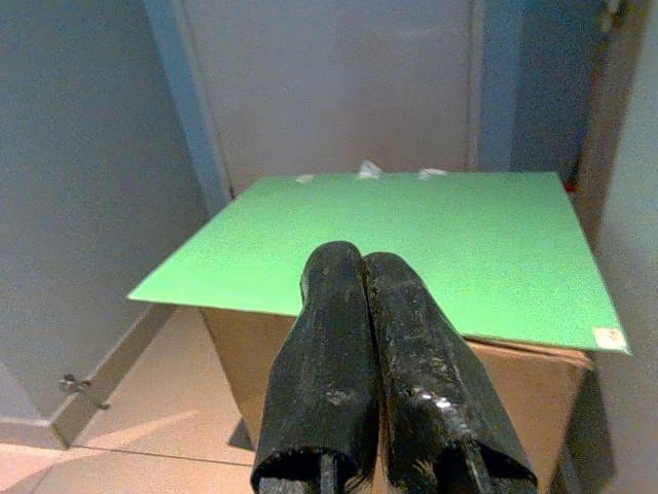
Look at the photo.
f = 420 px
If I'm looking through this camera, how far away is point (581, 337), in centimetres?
~41 cm.
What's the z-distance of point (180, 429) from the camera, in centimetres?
~97 cm.
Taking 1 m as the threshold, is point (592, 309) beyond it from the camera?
No.
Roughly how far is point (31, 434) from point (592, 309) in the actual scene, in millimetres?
~1161 mm.
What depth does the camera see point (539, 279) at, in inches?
~19 in.
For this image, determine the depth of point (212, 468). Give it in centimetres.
~88 cm.
